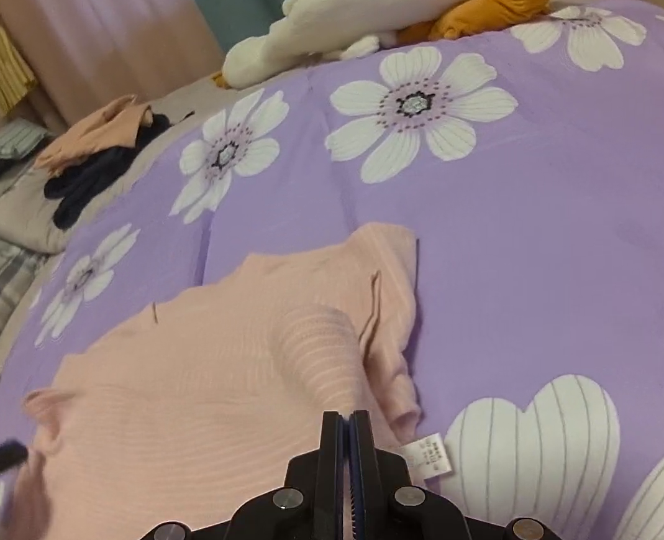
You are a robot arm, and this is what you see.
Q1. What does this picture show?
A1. It shows a black gripper over a light pink garment spread on a purple floral bed cover.

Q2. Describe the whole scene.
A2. A pale pink garment with fine stripes lies on a purple cover printed with large white flowers, and a black gripper reaches in from the bottom edge. A white plush-looking item and something orange sit at the far side. More clothes, in peach and black, are piled at the left near a beige curtain.

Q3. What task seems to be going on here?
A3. The gripper seems to be handling or folding a piece of clothing on a bed.

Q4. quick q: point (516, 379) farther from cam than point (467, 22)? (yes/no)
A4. No

